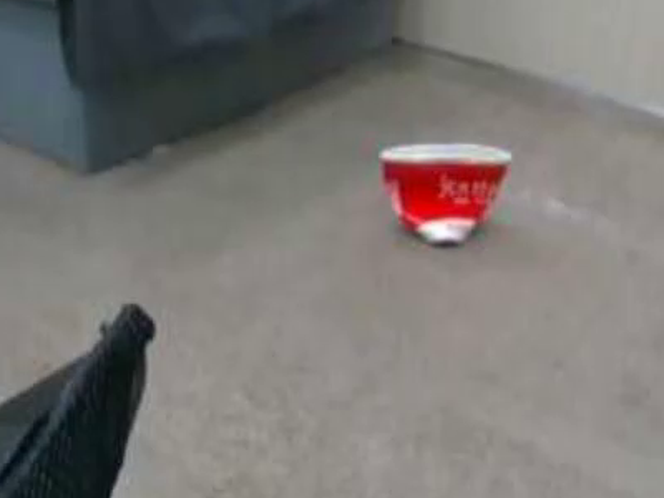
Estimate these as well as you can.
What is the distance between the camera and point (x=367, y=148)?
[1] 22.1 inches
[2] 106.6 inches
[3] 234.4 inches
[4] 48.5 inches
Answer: 4
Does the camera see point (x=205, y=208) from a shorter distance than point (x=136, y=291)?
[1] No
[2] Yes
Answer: 1
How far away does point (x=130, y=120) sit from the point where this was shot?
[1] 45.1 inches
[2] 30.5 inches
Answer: 1
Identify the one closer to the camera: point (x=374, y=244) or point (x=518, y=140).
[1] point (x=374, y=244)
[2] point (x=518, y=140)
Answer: 1
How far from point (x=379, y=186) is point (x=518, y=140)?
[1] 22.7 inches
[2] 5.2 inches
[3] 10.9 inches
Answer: 3
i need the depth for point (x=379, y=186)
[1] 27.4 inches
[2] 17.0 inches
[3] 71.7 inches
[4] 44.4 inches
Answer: 4
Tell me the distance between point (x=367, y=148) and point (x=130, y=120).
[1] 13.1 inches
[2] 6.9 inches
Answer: 1
